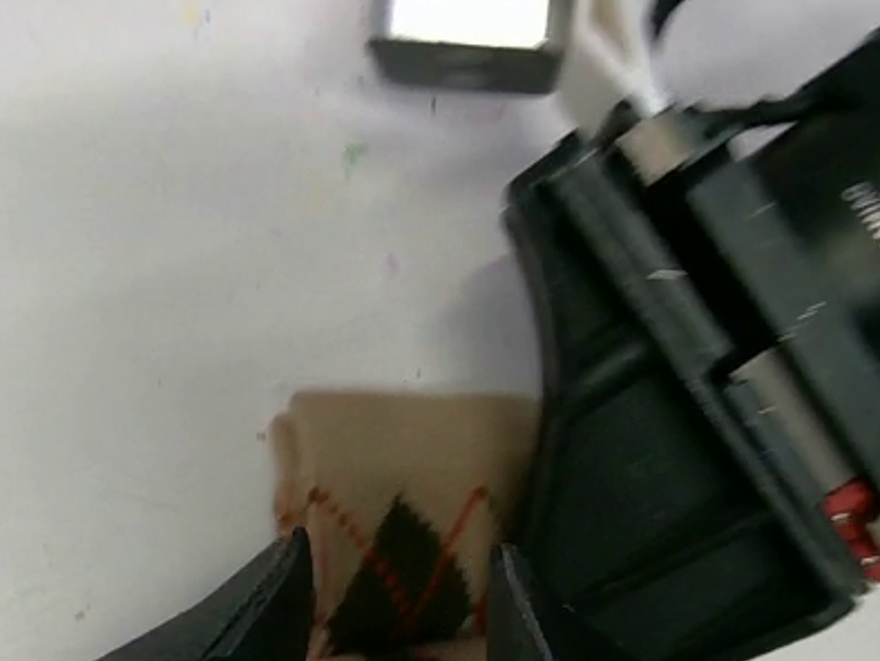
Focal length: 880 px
<question>aligned with the argyle sock at (398, 483) within 1.4 inches? Return JSON.</question>
<answer>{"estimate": true}</answer>
